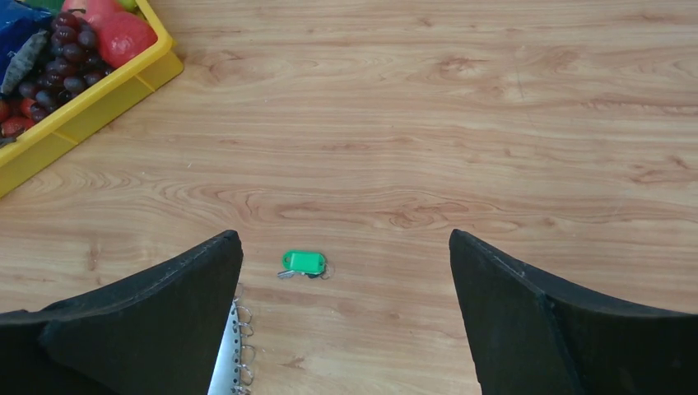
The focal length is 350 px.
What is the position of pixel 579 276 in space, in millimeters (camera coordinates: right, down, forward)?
(225, 78, 338)

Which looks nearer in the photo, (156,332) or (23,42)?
(156,332)

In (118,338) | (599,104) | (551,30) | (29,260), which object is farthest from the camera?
(29,260)

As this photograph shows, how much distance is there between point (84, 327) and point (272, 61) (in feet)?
1.484

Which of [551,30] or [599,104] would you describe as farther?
[551,30]

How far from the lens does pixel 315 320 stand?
1.198 feet

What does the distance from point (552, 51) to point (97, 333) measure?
1.591ft

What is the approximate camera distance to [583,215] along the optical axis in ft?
1.155

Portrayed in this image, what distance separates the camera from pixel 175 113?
1.527 ft

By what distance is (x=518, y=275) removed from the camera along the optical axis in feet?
0.301

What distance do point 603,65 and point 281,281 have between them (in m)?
0.431

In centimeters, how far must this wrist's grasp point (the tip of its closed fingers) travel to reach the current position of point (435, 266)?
24.0

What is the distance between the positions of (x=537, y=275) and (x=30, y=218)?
58.7 cm

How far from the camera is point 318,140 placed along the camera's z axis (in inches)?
16.59

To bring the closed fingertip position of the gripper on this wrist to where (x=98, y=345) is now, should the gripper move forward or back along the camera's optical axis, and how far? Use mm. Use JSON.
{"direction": "back", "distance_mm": 84}

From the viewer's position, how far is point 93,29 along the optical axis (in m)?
0.424

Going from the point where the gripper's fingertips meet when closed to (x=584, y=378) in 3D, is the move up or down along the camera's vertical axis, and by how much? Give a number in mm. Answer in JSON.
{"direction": "down", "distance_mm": 17}

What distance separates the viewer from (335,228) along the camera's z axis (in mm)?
389

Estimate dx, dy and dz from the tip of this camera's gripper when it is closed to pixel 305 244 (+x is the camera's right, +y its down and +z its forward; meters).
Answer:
(-0.038, 0.036, 0.240)

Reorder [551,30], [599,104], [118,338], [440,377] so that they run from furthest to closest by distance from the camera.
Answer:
[551,30]
[599,104]
[440,377]
[118,338]

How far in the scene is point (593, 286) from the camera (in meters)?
0.333

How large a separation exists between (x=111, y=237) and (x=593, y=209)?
0.544 m

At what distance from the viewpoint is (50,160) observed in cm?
46.6

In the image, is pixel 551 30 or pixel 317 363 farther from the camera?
pixel 551 30

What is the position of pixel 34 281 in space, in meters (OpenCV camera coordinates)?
(-0.383, 0.106, 0.430)

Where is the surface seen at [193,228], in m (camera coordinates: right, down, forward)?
(-0.179, 0.039, 0.416)

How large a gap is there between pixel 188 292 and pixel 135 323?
0.025m
